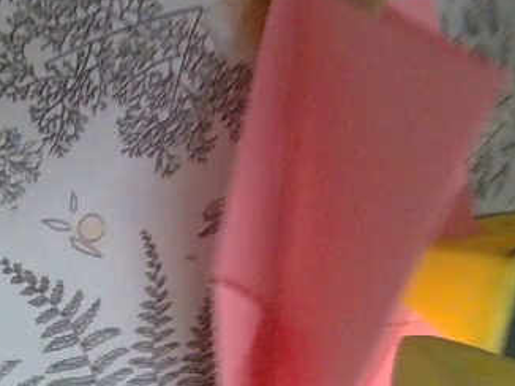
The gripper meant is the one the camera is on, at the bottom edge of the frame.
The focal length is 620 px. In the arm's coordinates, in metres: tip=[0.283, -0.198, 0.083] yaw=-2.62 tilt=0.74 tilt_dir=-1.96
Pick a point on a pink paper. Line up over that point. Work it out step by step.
Pink paper: pixel (319, 117)
Going straight down, the gripper lands at: (18, 286)
Error right in the picture ≈ 0.078 m
Error up in the picture ≈ 0.039 m
Picture right, in the arm's axes = (cos(yaw), sin(yaw)) = (cos(-2.62), sin(-2.62)) = (-0.867, -0.498)
Picture up, in the arm's axes = (-sin(yaw), cos(yaw)) = (0.498, -0.867)
Move = error right * picture right + error up * picture up = 0.078 * (-0.867, -0.498) + 0.039 * (0.498, -0.867) = (-0.048, -0.073) m
New position = tip + move = (0.283, -0.198) + (-0.048, -0.073) = (0.235, -0.271) m
Distance to move = sqrt((-0.048)^2 + (-0.073)^2) = 0.087 m
Lined up already (within 0.02 m)? 0.087 >= 0.02, so no
